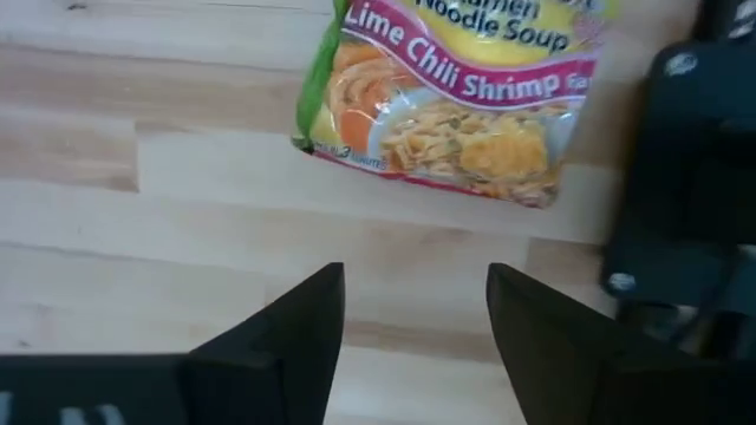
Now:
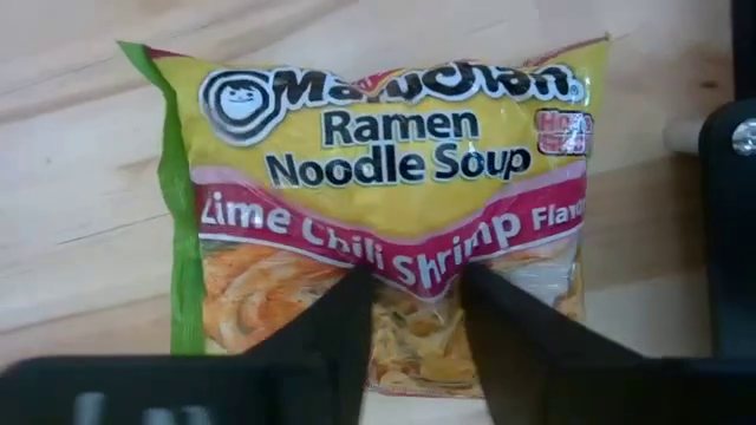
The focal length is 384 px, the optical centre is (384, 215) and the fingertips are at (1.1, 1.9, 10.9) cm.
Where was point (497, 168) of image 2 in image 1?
[542, 42]
